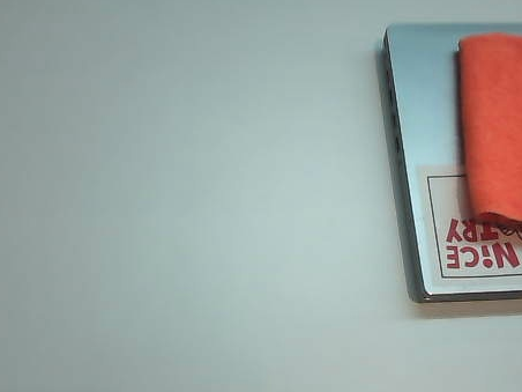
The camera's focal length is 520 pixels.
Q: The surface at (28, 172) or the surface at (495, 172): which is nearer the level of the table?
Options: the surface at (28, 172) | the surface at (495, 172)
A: the surface at (28, 172)
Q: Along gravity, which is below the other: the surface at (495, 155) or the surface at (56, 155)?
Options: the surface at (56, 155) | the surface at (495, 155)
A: the surface at (56, 155)
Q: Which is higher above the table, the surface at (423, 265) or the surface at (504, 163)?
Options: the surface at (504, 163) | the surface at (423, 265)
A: the surface at (504, 163)
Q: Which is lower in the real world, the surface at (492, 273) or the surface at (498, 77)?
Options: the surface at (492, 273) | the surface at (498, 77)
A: the surface at (492, 273)
